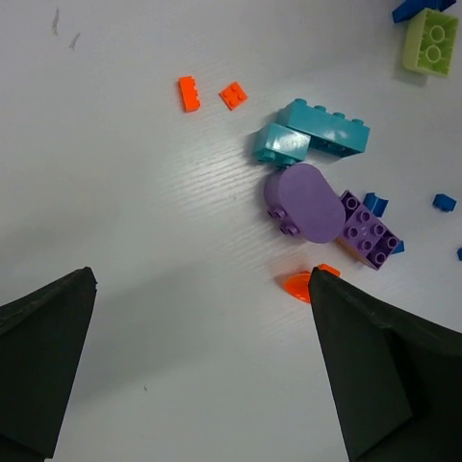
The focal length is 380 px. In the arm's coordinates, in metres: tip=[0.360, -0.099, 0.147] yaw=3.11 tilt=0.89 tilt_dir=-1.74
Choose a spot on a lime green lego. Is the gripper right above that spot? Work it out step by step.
Lime green lego: pixel (432, 29)
Where the gripper would land: (176, 257)
Error right in the image: about 0.200 m
Error up in the image: about 0.178 m
Image right, in the arm's axes = (cos(yaw), sin(yaw)) = (cos(3.11), sin(3.11)) = (-1.000, 0.032)
Image up, in the arm's axes = (-sin(yaw), cos(yaw)) = (-0.032, -1.000)
Move = error right * image right + error up * image up = 0.200 * (-1.000, 0.032) + 0.178 * (-0.032, -1.000) = (-0.206, -0.172) m
Goal = tip + move = (0.360, -0.099) + (-0.206, -0.172) = (0.154, -0.271) m
Distance to move = sqrt((-0.206)^2 + (-0.172)^2) = 0.268 m
Lined up (within 0.02 m)? 0.268 >= 0.02, so no
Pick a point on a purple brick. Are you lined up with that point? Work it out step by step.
Purple brick: pixel (366, 238)
Where the gripper would land: (176, 257)
Error right in the image: about 0.148 m
Error up in the image: about 0.014 m
Image right, in the arm's axes = (cos(yaw), sin(yaw)) = (cos(3.11), sin(3.11)) = (-1.000, 0.032)
Image up, in the arm's axes = (-sin(yaw), cos(yaw)) = (-0.032, -1.000)
Move = error right * image right + error up * image up = 0.148 * (-1.000, 0.032) + 0.014 * (-0.032, -1.000) = (-0.148, -0.009) m
Goal = tip + move = (0.360, -0.099) + (-0.148, -0.009) = (0.212, -0.108) m
Distance to move = sqrt((-0.148)^2 + (-0.009)^2) = 0.148 m
Lined up (within 0.02 m)? 0.148 >= 0.02, so no
